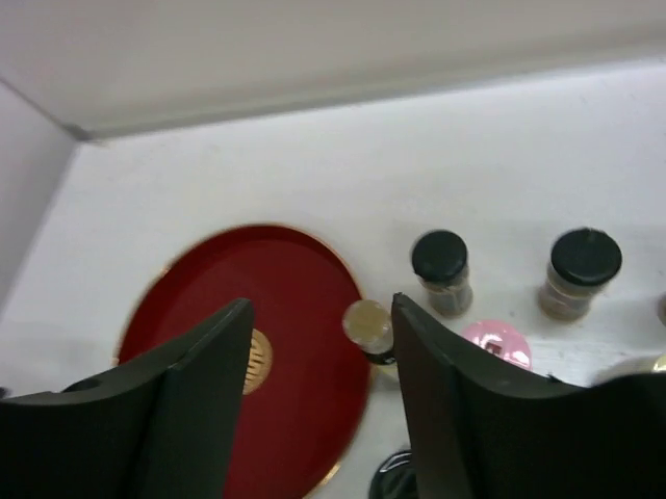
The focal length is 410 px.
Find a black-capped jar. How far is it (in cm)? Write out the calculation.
Pixel: (440, 265)
Edges: (419, 277), (468, 270)
Size in pixels = √((468 - 419)² + (277 - 270)²) = 49 px
Actual size ≈ 3.7 cm
Depth = focal length × actual size / size in pixels = 410 × 3.7 / 49 = 31.0 cm
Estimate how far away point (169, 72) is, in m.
0.56
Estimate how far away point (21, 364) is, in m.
0.54
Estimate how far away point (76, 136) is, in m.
0.72
